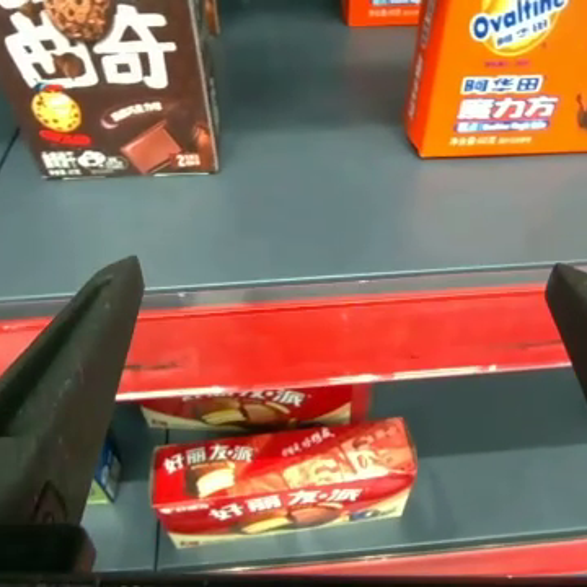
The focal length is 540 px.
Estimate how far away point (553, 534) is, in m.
0.544
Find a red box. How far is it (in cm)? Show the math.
Location: (297, 480)
Opposite edges: (151, 499), (417, 466)
Span in pixels = √((417 − 151)² + (499 − 466)²) = 268 px
Real span ≈ 23.5 cm
Depth = focal length × real span ÷ span in pixels = 540 × 23.5 ÷ 268 = 47.4 cm
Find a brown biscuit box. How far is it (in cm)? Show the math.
Location: (101, 62)
Opposite edges: (4, 88), (212, 88)
Span in pixels = 212 − 4 = 208 px
Real span ≈ 9.6 cm
Depth = focal length × real span ÷ span in pixels = 540 × 9.6 ÷ 208 = 24.9 cm
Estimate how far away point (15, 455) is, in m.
0.073
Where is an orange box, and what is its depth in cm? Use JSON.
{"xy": [550, 75], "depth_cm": 25.1}
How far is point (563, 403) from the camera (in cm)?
62.4
